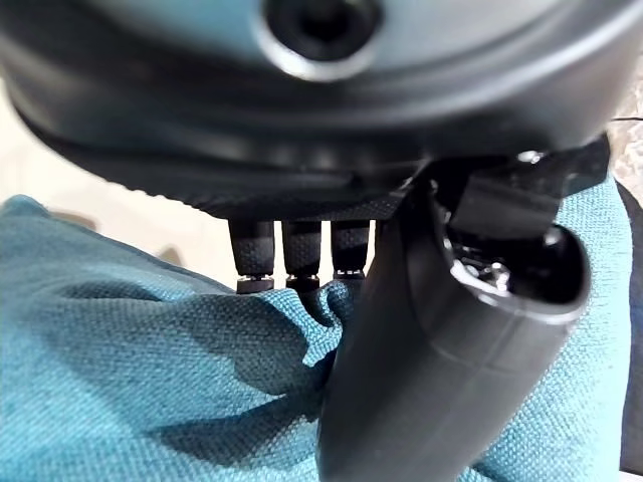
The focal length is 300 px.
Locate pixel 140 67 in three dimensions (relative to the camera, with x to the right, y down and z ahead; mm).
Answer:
(-32, -30, 50)

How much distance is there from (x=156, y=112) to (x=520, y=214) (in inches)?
3.12

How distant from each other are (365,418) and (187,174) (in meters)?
0.084

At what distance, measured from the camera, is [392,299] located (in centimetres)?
8.0

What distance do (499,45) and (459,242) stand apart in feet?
0.133

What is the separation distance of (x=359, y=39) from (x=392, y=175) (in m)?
0.030

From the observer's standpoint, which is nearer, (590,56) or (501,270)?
(590,56)

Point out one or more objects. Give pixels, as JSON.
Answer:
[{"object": "cloth", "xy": [181, 362]}]

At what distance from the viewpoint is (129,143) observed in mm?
63

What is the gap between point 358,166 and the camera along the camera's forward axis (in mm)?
68

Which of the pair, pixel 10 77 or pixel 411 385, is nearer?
pixel 10 77

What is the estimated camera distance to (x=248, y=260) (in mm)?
132

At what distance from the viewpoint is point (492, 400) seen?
0.077m

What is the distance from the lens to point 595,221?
0.399 ft

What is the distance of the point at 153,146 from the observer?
63mm

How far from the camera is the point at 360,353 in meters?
0.092

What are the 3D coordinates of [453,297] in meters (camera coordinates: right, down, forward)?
(0.025, 0.010, 0.065)
